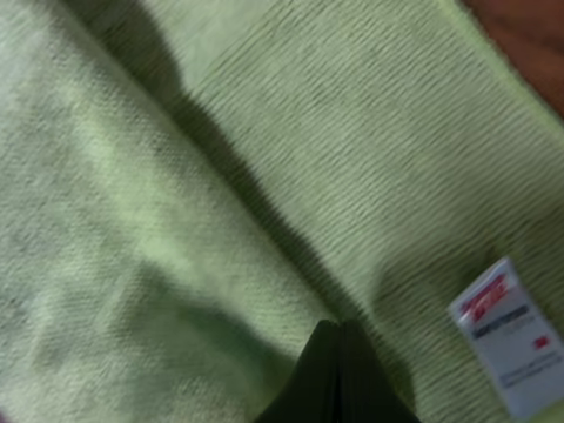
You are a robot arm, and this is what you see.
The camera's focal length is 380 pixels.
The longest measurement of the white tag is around 4.0 cm.
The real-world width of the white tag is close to 2.1 cm.
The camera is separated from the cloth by 12.2 cm.
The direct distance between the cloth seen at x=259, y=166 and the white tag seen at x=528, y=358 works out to 9.9 cm.
